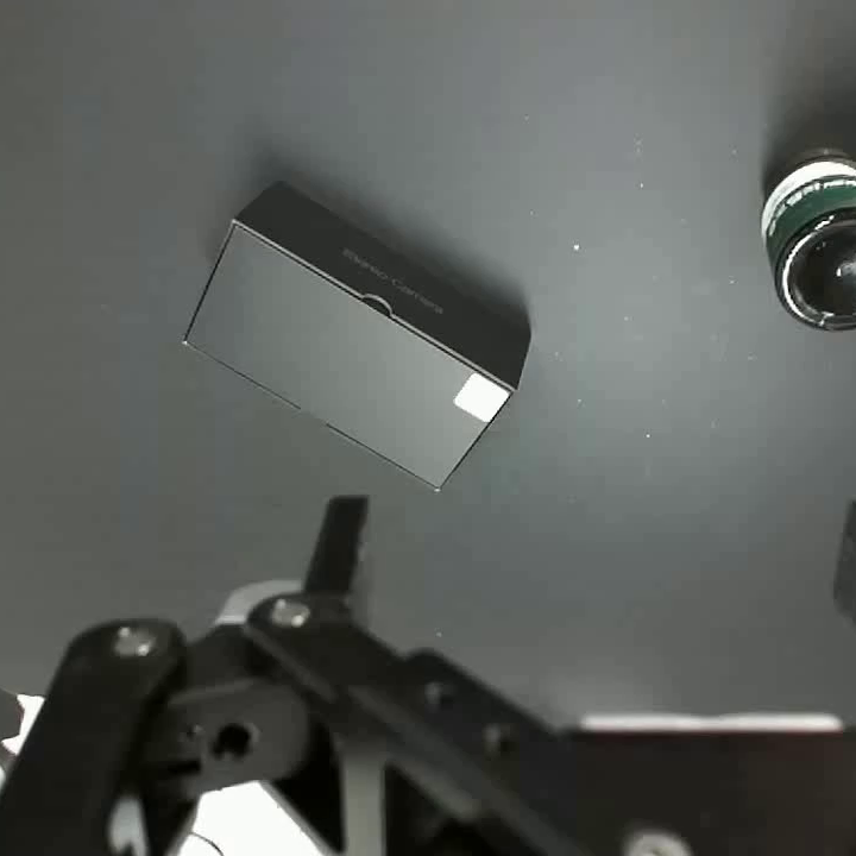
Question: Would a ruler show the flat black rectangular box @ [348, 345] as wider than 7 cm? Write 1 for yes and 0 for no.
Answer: 1

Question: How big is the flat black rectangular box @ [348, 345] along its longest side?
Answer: 19.9 cm

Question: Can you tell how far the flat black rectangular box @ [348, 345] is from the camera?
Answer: 55.4 cm

